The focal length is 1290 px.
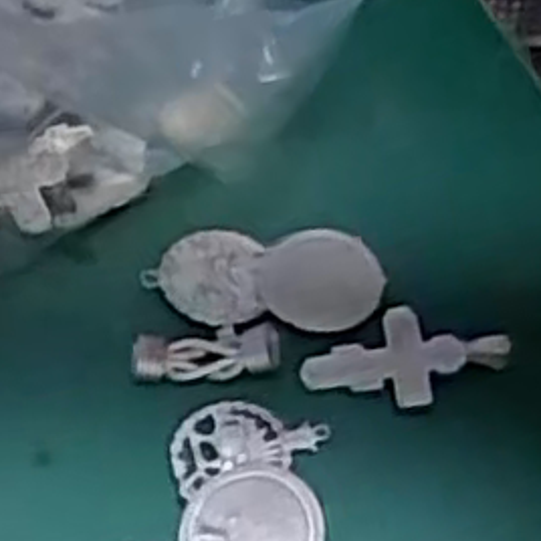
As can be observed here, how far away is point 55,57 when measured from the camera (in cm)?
43.4

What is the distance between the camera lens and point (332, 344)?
40.3 centimetres

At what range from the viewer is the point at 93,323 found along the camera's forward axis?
0.413m

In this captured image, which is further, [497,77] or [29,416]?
[497,77]

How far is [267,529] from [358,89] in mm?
162

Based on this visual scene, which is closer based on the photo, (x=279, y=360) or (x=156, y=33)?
(x=279, y=360)

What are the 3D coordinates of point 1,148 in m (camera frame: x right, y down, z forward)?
(-0.087, -0.040, 0.424)

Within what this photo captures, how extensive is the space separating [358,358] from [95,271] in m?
0.091

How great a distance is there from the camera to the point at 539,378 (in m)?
0.401

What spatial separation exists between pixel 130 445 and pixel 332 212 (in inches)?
4.13

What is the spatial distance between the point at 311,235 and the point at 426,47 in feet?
0.268

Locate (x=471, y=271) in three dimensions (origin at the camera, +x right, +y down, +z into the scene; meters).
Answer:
(0.066, 0.000, 0.420)

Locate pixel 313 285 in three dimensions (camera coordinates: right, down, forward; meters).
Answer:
(0.014, 0.005, 0.417)

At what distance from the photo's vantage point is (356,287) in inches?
16.38

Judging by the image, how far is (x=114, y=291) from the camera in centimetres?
41.9

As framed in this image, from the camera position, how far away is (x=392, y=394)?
0.393m

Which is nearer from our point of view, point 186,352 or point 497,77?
point 186,352

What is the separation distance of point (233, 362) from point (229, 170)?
0.239ft

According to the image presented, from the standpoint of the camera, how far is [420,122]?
0.447m

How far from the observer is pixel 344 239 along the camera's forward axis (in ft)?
1.403

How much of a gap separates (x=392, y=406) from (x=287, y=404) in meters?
0.032
